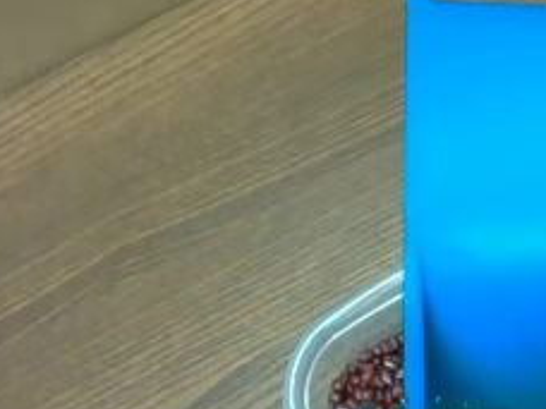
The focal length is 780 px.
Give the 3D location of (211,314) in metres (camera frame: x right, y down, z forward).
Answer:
(-0.031, 0.061, 0.450)

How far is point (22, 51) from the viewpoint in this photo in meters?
0.549

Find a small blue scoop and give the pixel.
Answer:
(544, 204)

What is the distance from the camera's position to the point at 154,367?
0.448 metres

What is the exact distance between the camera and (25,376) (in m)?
0.472

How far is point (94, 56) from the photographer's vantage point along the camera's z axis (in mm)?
558

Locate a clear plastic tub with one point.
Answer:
[310, 400]

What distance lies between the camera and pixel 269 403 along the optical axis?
0.418 metres

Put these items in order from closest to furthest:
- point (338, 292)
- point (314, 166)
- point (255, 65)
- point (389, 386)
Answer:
1. point (389, 386)
2. point (338, 292)
3. point (314, 166)
4. point (255, 65)

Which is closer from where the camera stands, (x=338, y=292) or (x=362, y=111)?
(x=338, y=292)

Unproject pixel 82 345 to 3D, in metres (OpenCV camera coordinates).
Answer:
(-0.102, 0.078, 0.468)

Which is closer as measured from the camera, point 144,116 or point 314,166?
point 314,166

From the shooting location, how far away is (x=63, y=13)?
1.752ft

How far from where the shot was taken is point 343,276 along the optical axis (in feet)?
1.422

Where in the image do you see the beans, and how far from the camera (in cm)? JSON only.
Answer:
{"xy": [379, 381], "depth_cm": 36.3}

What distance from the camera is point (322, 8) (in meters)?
0.515

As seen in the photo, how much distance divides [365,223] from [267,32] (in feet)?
0.519

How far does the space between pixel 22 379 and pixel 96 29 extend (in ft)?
0.753

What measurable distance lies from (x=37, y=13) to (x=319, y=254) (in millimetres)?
243

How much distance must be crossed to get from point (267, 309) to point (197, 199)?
0.280 ft
